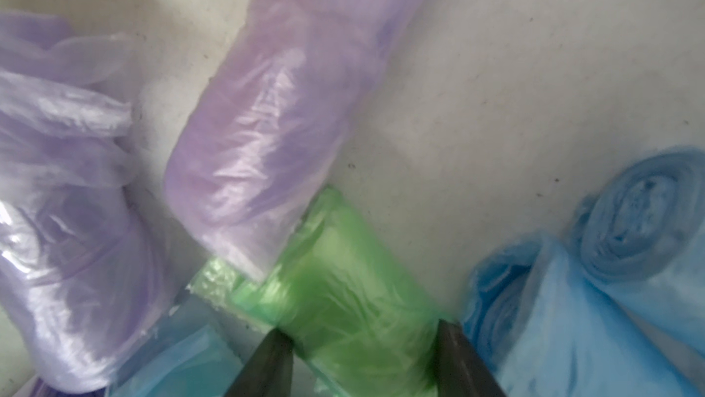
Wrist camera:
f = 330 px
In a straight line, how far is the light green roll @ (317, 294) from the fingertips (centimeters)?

2.5

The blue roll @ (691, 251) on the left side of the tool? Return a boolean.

false

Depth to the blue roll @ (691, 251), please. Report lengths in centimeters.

7.1

